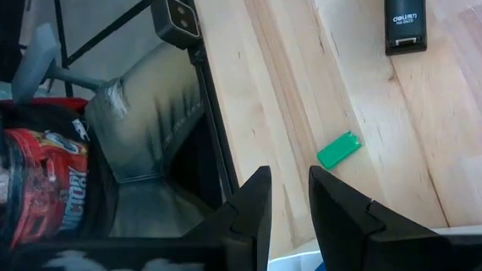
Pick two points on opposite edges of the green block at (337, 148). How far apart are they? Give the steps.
Actual span ~ 1.9 cm
Edges: (331, 141), (345, 158)
Span in the image = sqrt((345 - 331)**2 + (158 - 141)**2) = 22 px
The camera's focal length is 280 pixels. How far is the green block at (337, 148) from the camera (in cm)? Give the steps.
Depth = focal length * actual span / span in the image = 280 * 1.9 / 22 = 24.2 cm
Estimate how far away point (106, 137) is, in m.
0.619
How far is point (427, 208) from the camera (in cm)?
22.7
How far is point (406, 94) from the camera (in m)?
0.240
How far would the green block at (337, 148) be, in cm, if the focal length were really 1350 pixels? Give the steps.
Depth = focal length * actual span / span in the image = 1350 * 1.9 / 22 = 116.6 cm
